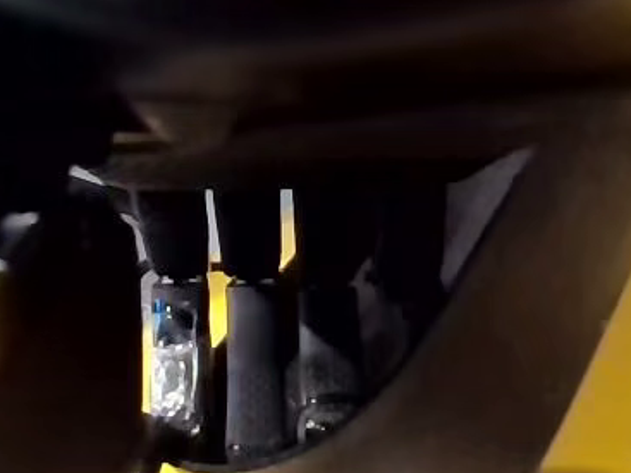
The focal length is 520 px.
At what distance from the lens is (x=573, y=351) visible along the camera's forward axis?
0.396ft

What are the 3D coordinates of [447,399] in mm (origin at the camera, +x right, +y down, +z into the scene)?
(27, 34, 108)

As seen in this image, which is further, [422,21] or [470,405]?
[470,405]

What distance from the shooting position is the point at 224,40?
0.182ft

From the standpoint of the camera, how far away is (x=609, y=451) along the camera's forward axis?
0.12 m

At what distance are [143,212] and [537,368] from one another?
91mm

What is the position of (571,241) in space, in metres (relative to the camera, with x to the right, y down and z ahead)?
(0.046, 0.002, 0.100)

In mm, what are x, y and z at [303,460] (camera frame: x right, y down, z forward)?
(-2, 48, 106)

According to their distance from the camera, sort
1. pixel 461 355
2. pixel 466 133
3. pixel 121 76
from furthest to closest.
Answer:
pixel 461 355
pixel 466 133
pixel 121 76

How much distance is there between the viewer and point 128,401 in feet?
0.26

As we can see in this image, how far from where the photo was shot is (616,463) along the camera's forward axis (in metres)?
0.12

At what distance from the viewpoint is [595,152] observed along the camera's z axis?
0.08m

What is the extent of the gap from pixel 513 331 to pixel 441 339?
0.058ft

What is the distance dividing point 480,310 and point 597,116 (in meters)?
0.04

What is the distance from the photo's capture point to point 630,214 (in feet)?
0.31

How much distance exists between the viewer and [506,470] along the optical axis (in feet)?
0.40

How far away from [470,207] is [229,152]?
5.0 cm

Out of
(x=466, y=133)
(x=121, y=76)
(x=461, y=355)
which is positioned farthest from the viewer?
(x=461, y=355)

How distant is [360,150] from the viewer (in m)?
0.07

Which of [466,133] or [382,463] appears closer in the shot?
[466,133]

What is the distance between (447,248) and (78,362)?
76 mm
